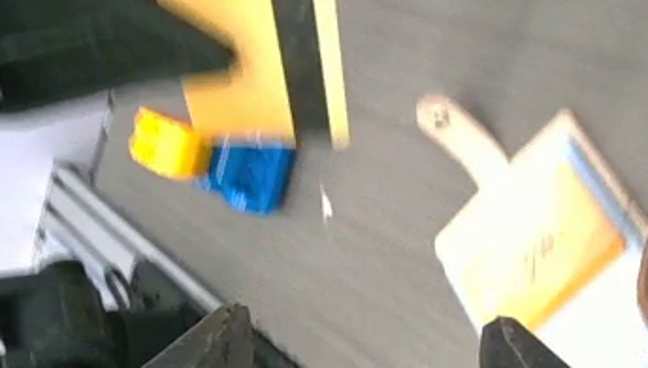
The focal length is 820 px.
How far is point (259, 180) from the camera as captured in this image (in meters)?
0.540

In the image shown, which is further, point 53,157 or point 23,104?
point 53,157

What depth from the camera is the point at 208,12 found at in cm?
25.3

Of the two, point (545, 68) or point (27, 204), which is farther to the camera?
point (27, 204)

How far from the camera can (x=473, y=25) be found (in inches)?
17.33

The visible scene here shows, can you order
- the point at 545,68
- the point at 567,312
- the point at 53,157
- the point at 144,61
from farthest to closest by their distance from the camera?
the point at 53,157 > the point at 545,68 > the point at 567,312 > the point at 144,61

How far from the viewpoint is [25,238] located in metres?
0.837

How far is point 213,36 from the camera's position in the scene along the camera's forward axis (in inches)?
10.11

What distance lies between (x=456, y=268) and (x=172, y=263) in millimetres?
296

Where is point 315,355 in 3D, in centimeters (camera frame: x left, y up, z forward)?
(0.5, -10.8, 50.8)

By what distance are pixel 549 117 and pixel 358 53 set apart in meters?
0.151

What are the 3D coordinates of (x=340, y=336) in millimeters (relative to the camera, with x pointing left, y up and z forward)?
(-11, -93, 493)

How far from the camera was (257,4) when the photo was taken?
0.251 meters

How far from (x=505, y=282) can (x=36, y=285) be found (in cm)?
30.2

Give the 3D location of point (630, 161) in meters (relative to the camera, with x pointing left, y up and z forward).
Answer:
(-0.138, 0.010, 0.359)

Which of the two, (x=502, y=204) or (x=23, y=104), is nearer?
(x=23, y=104)

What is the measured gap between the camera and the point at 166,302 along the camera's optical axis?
641mm

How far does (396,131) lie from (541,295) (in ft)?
0.465

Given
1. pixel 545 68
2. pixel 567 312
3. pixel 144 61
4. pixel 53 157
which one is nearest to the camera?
pixel 144 61

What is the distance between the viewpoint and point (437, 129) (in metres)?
0.427

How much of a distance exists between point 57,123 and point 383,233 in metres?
0.457

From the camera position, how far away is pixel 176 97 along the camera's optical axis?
66.8 cm

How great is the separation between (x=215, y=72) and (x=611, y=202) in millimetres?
193
